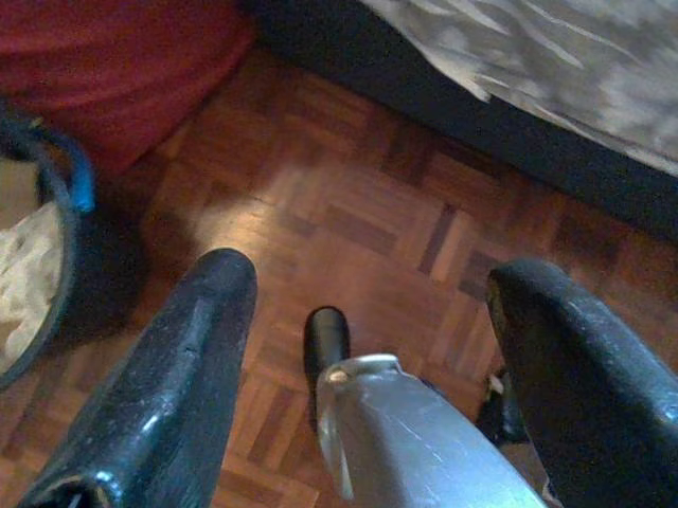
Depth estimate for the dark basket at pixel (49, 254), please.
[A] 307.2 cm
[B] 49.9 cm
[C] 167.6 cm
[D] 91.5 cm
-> B
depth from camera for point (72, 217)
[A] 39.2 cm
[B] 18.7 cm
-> A
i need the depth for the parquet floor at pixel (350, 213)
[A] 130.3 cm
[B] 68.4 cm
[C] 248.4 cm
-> B
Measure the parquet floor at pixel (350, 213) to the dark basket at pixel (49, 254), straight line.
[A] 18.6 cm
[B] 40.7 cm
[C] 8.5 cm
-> B
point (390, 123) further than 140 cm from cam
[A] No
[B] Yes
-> A
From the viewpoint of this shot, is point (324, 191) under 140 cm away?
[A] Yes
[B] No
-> A
